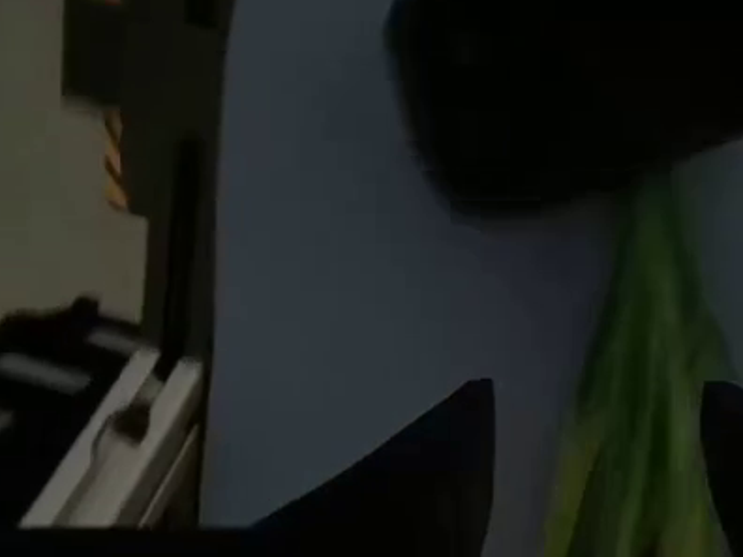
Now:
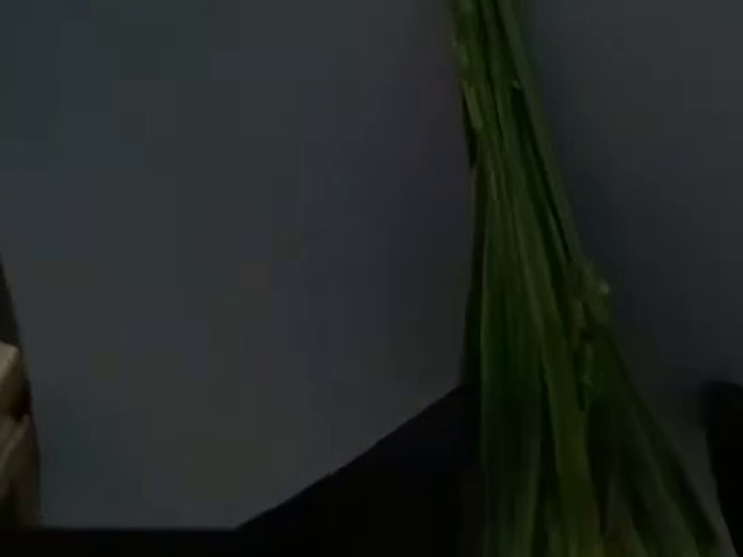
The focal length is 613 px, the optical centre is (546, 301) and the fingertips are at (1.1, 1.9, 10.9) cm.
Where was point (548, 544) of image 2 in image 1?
[648, 521]
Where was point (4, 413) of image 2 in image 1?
[183, 428]
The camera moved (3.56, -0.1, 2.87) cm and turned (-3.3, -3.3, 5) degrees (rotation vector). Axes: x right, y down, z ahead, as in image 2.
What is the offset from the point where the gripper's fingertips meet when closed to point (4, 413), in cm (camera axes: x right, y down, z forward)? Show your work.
Same point in image 1: (183, 428)
Lens distortion: small
With the camera's turn undone = (183, 428) rotated by (3.3, 3.3, -5) degrees = (243, 417)
Parallax in x = 243 - 4 = 239 px
Pixels from centre = 243 - 546 = -303 px
Depth = (focal length * move right - pixels from centre * move ahead) / parallax = (613 * 3.56 - (-303) * 2.87) / 239 = (2182.28 - (-869.61)) / 239 = 3051.89 / 239 = 12.8 cm
Right of the camera ≈ -11.5 cm
Down from the camera ≈ 2.4 cm
Offset = (right, down, depth) - fingertips = (-11.5, 2.4, 12.8) - (1.1, 1.9, 10.9) = (-12.6, 0.5, 1.9) cm
Between the fingers? no
